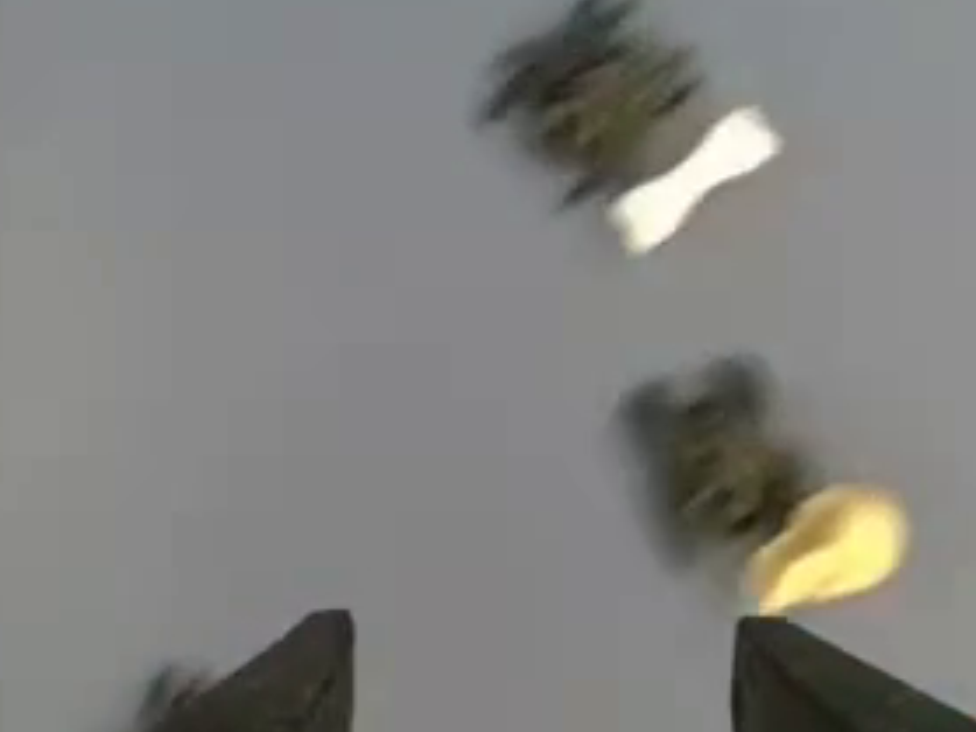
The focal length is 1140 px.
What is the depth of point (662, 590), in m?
0.180
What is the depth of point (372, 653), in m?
0.175
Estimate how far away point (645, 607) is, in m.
0.180
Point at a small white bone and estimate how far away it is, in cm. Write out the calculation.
Location: (739, 141)
Edges: (620, 235), (767, 122)
Apparent span = √((767 − 620)² + (235 − 122)²) = 185 px
Physical span ≈ 2.9 cm
Distance from the camera = focal length × physical span / apparent span = 1140 × 2.9 / 185 = 17.9 cm
